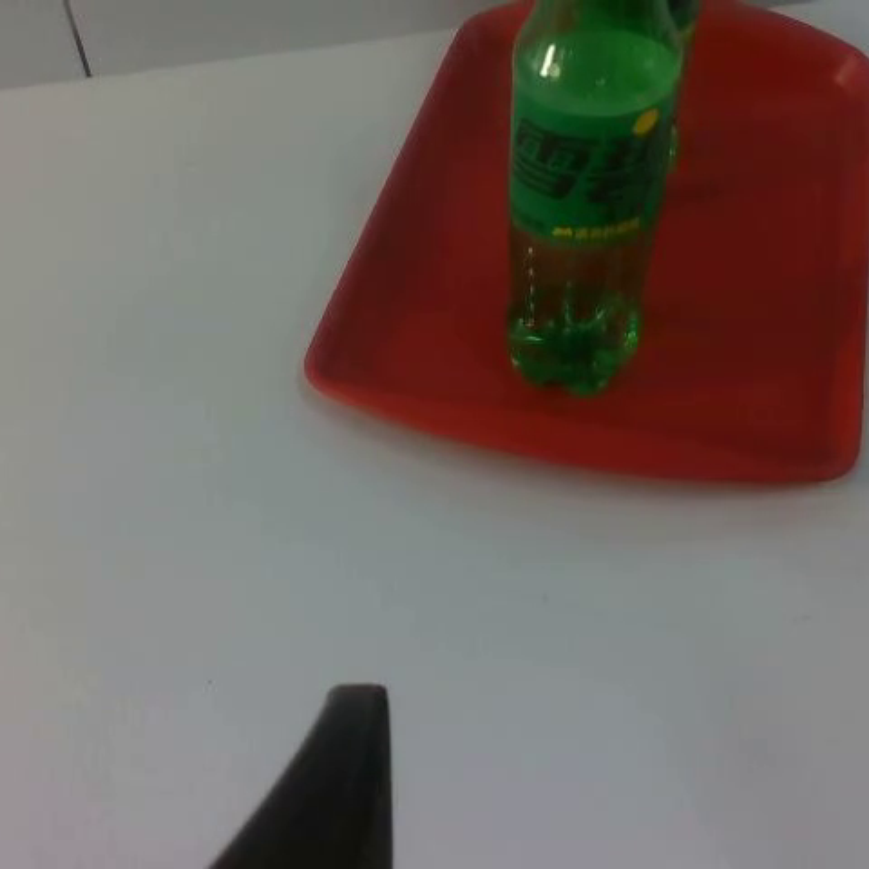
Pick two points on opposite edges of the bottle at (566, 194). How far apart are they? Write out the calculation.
True size: about 6.0 cm
Edges: (511, 193), (662, 198)
Size in pixels = sqrt((662 - 511)^2 + (198 - 193)^2) = 151 px
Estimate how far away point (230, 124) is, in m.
0.68
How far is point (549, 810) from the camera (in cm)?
40.0
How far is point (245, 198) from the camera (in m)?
0.63
